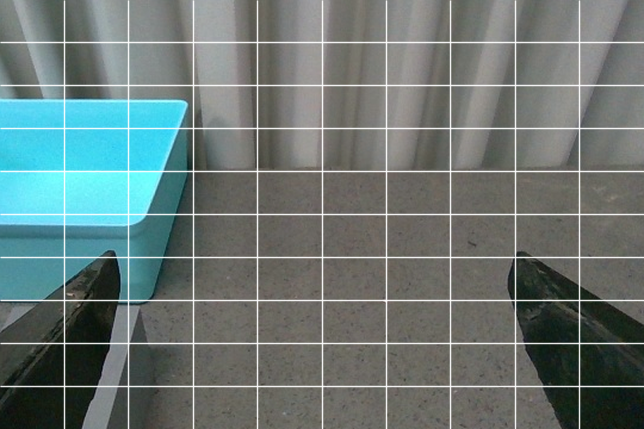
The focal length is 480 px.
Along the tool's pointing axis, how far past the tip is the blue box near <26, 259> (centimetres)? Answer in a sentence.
It's 23 centimeters.
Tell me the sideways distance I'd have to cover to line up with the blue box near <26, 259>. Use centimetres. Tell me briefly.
Approximately 21 centimeters to the left.
